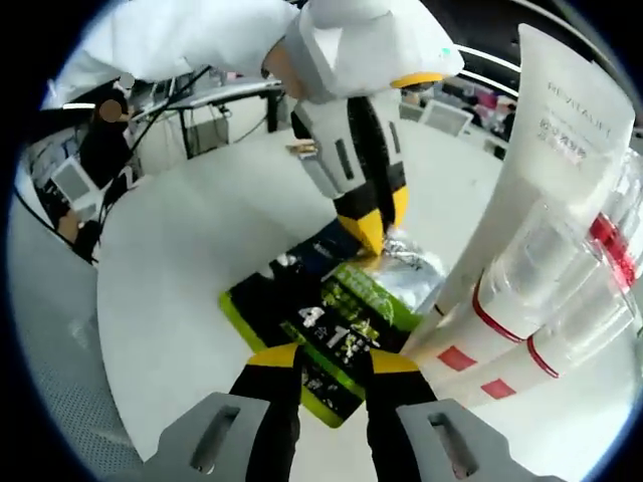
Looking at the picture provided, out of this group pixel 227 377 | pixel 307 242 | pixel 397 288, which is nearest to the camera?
pixel 227 377

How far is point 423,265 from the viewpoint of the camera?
6.97 inches

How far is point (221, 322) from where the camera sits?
0.410ft

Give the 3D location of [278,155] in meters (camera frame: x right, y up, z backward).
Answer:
(-0.098, 0.166, -0.335)

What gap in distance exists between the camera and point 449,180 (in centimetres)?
33.4

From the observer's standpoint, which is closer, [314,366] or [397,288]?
[314,366]

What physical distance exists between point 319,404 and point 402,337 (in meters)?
0.067

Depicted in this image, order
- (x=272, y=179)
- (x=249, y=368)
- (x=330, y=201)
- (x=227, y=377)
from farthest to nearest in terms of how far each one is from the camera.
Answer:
1. (x=272, y=179)
2. (x=330, y=201)
3. (x=227, y=377)
4. (x=249, y=368)

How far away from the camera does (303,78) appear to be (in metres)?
0.077

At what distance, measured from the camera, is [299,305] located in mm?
140

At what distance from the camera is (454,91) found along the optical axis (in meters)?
2.594

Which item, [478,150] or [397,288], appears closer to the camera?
[397,288]

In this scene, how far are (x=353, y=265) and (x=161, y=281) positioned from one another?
16.9cm

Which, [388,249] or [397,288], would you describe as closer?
[397,288]

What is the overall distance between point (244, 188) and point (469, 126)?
7.767 ft

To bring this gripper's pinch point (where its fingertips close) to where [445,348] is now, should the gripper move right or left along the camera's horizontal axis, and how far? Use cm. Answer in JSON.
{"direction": "right", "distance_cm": 3.4}

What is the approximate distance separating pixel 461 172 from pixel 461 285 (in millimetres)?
408

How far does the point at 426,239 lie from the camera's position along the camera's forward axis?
8.05 inches

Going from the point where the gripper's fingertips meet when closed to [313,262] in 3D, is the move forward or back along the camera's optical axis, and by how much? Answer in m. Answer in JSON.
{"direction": "forward", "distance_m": 0.040}

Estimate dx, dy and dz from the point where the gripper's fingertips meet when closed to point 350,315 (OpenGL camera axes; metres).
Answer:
(-0.001, 0.012, -0.009)

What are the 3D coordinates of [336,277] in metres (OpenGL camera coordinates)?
(0.001, -0.020, -0.158)

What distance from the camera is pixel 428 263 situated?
0.180 m

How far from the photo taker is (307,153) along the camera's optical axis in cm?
34.0

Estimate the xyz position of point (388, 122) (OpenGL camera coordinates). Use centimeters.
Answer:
(3.7, 9.0, -12.7)

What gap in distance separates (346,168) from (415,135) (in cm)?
60.1

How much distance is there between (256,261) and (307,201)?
0.099 m

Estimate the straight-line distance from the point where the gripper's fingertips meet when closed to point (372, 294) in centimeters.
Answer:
3.6
